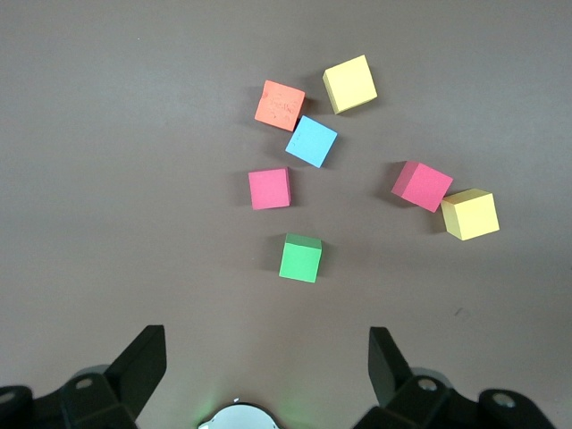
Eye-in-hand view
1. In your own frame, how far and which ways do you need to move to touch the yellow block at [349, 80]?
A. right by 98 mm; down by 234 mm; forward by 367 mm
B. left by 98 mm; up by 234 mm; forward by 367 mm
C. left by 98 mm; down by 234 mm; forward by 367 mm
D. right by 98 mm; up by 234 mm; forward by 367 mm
D
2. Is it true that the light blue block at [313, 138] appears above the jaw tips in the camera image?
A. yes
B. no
A
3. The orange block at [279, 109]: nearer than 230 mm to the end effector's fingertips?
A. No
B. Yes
A
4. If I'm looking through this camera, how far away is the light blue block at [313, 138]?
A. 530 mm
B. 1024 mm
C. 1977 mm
A
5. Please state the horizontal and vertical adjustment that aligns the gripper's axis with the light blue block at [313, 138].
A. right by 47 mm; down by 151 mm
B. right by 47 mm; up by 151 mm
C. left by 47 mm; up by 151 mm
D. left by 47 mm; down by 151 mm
B
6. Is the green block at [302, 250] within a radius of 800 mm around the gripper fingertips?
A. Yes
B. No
A
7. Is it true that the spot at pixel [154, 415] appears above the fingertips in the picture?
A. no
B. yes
A
